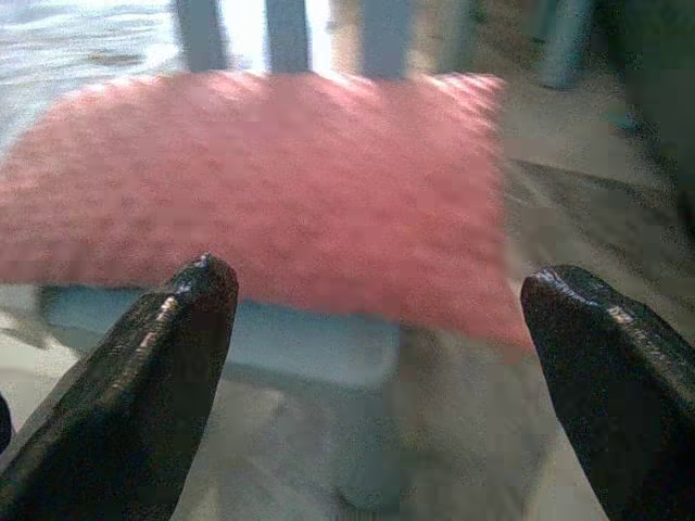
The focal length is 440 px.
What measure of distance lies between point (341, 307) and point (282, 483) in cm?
34.6

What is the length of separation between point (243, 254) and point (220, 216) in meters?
0.027

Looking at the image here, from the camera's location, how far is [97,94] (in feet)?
1.172

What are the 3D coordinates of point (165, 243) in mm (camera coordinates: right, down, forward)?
(-116, -10, 272)

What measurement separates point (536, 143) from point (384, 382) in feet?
2.369

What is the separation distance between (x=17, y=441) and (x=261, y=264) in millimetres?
210

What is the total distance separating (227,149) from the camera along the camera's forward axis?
0.280 meters

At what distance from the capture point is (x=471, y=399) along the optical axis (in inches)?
22.09

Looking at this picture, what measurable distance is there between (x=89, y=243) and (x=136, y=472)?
26.5 cm

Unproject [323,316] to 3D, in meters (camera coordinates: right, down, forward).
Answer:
(-0.019, 0.038, 0.289)

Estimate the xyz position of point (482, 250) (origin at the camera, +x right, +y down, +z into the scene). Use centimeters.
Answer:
(7.6, -0.5, 25.6)

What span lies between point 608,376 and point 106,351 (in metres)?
0.079

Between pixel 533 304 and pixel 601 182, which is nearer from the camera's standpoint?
pixel 533 304

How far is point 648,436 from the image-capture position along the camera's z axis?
0.064 metres

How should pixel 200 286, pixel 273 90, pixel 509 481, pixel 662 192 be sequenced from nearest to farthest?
pixel 200 286 < pixel 273 90 < pixel 509 481 < pixel 662 192

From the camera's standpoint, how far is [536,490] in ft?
1.624

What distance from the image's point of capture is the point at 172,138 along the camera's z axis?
0.966 feet

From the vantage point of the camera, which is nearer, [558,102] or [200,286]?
[200,286]

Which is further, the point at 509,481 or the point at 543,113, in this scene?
the point at 543,113

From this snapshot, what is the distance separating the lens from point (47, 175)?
0.306m

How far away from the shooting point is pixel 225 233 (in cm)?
26.3

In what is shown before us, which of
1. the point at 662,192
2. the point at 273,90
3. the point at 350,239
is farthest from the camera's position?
the point at 662,192

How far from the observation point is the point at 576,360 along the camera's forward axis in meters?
0.082
